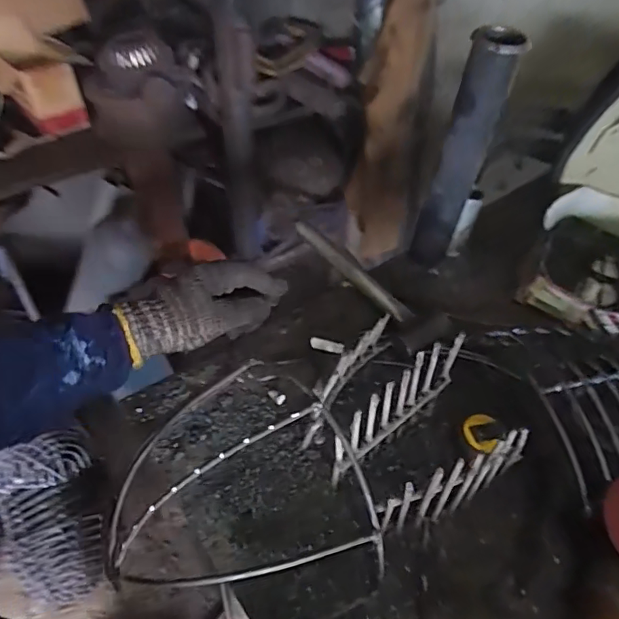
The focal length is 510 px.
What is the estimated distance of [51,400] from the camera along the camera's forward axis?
42.9 centimetres

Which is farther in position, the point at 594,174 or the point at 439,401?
the point at 594,174

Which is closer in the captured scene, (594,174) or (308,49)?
(594,174)

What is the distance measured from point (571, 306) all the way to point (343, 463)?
351 millimetres

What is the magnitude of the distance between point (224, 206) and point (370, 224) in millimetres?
508

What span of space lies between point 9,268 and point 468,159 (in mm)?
1489

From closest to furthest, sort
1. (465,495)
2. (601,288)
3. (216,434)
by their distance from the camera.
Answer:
1. (465,495)
2. (216,434)
3. (601,288)

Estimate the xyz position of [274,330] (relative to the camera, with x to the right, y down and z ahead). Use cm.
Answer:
(-4.1, 2.5, 59.7)

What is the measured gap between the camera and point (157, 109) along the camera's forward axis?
1.09 m

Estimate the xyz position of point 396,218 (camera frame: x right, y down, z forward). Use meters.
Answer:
(0.212, -0.224, 1.243)

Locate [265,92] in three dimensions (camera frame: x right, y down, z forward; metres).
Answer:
(-0.103, -0.504, 1.178)

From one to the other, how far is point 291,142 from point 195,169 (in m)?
0.29

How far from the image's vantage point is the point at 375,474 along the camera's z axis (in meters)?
0.49

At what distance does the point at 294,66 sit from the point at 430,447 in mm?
1039

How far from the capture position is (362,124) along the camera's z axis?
1239 mm

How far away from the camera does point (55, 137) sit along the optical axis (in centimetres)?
114.3

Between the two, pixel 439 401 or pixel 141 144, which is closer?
pixel 439 401

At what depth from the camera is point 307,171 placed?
1415 millimetres

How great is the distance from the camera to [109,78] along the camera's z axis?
104.8 cm

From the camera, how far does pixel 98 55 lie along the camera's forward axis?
1.07 m

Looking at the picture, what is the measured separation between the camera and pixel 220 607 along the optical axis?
3.853ft

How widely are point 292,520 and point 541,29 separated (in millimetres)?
941

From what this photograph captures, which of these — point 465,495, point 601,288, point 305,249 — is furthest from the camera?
point 305,249
